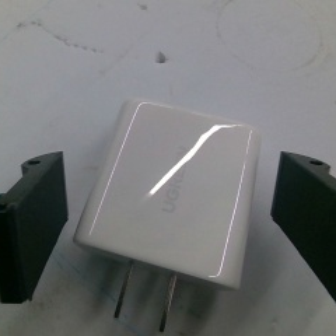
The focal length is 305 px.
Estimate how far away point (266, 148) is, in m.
0.121
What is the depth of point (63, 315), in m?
0.098
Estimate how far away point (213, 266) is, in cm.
7.9
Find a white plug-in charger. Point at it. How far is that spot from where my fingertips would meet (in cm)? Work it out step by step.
Where the fingertips would meet: pixel (169, 188), depth ≈ 11.4 cm
White plug-in charger: pixel (171, 192), depth ≈ 8.6 cm
Ahead = object depth − fingertip depth = 8.6 − 11.4 = -2.8 cm
Right of the fingertips ≈ -0.2 cm
Down from the fingertips ≈ -0.1 cm
Straight-line distance = √(ahead² + right² + down²) = √((-2.8)² + (-0.2)² + (-0.1)²) = 2.8 cm
